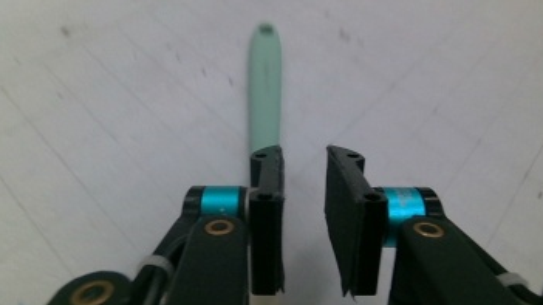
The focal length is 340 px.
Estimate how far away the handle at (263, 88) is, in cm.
15.9
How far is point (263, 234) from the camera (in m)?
0.074
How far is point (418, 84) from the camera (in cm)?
17.1
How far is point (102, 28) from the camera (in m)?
0.171
